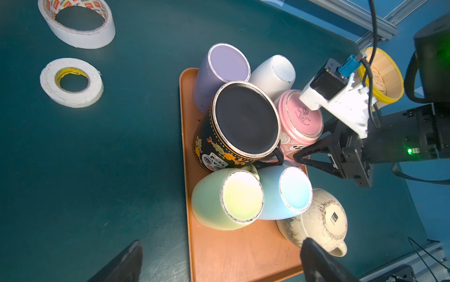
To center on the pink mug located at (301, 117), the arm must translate right.
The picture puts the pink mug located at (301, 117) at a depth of 236 millimetres.
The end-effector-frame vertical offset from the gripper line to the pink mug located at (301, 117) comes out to 26 millimetres up.
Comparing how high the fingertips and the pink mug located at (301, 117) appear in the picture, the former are lower.
